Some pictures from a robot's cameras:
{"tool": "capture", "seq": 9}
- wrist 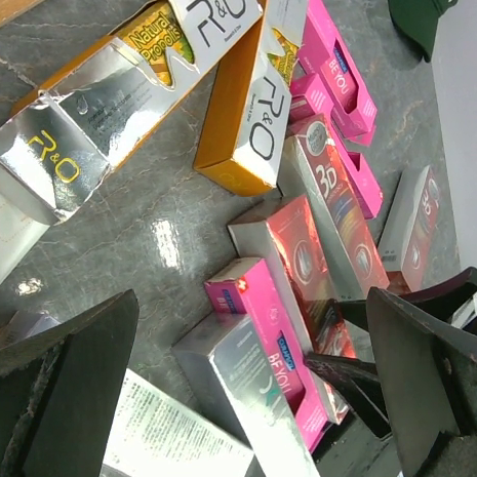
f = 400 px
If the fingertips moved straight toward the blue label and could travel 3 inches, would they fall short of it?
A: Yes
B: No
A
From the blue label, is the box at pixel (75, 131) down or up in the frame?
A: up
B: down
A
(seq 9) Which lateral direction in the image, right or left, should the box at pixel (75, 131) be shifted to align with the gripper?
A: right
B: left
A
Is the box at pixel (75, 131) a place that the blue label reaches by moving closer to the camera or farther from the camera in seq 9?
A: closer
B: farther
A
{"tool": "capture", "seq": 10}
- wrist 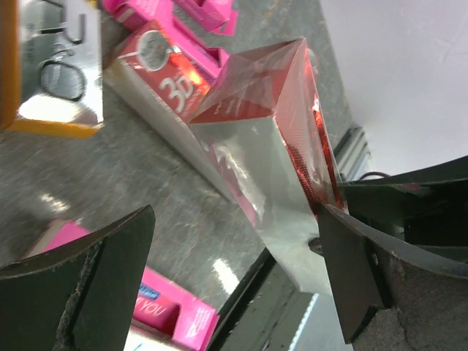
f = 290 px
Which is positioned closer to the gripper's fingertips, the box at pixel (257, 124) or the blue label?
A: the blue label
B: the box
B
